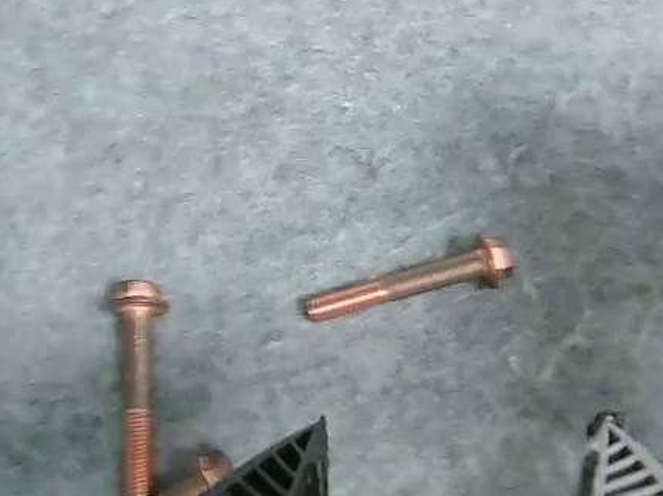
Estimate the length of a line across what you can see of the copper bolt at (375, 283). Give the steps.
True size ≈ 7.7 cm
Opposite edges: (298, 299), (511, 257)
Size in pixels = √((511 − 298)² + (299 − 257)²) = 217 px
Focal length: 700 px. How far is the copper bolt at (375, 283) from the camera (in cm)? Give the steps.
Depth = focal length × true size / size in pixels = 700 × 7.7 / 217 = 24.8 cm
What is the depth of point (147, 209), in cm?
26.8
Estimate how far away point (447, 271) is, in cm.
25.0
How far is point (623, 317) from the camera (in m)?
0.251
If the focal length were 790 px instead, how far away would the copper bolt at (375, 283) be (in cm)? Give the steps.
Depth = focal length × true size / size in pixels = 790 × 7.7 / 217 = 28.0 cm
